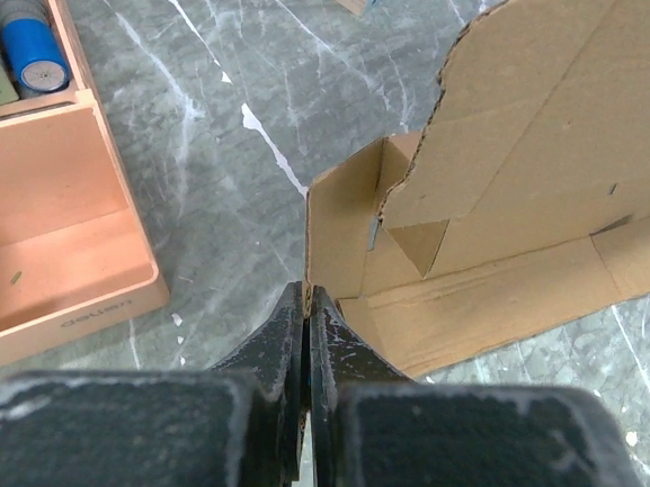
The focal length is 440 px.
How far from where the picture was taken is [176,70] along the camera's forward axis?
0.946 feet

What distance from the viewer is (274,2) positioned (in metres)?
0.329

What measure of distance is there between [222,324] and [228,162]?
10.0 cm

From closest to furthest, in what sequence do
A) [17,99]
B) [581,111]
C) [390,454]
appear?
1. [390,454]
2. [581,111]
3. [17,99]

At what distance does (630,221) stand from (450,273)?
14.5 centimetres

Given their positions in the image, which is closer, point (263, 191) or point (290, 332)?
point (290, 332)

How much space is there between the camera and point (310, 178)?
278 mm

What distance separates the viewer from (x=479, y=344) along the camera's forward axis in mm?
252

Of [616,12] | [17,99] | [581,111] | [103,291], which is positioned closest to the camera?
[616,12]

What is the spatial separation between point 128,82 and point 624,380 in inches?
14.09

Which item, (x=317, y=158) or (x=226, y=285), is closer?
(x=226, y=285)

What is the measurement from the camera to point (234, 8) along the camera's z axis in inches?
12.56

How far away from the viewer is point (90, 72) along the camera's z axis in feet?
0.902

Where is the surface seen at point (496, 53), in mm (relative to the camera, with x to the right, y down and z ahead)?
(36, -40, 94)

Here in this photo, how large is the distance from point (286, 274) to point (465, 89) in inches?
6.68

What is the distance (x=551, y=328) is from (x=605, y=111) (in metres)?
0.180

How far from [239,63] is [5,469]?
12.11 inches

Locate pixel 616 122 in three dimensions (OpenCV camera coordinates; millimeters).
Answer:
(86, -36, 131)

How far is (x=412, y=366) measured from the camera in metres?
0.237

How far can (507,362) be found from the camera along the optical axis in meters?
0.257

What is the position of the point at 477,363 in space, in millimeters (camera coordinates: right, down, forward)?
(86, 69, 252)

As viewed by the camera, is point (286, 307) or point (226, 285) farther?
point (226, 285)

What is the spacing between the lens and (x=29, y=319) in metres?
0.213
